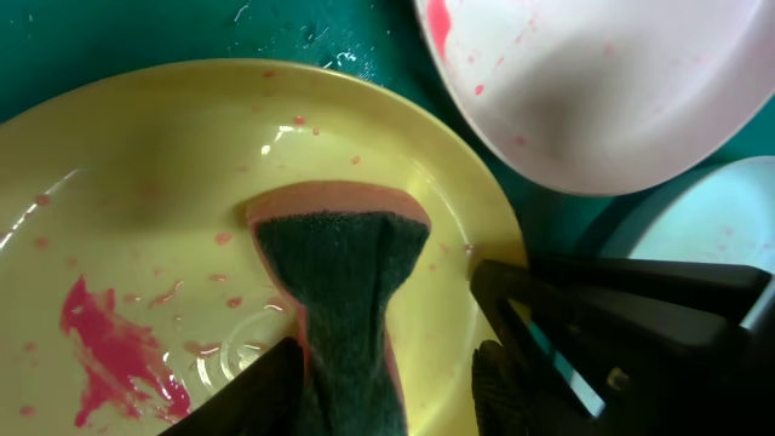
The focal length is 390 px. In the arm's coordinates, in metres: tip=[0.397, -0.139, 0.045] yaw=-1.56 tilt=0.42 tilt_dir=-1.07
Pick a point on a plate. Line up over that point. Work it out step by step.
Plate: at (143, 310)
Where the gripper would land: (365, 326)
Gap right in the picture ≈ -0.060 m
Gap up in the picture ≈ 0.000 m
Picture right, in the arm's axes = (cos(yaw), sin(yaw)) = (cos(-1.56), sin(-1.56)) = (0.011, -1.000)
Picture up, in the arm's axes = (-sin(yaw), cos(yaw)) = (1.000, 0.011)
Move = gap right × picture right + gap up × picture up = -0.060 × (0.011, -1.000) + 0.000 × (1.000, 0.011) = (-0.001, 0.060) m
Target = tip + move = (0.397, -0.139) + (-0.001, 0.060) = (0.396, -0.079) m
Distance to move = √((-0.001)² + 0.060²) = 0.060 m
Lined up before the move (within 0.02 m)? 0.060 ≥ 0.02, so no
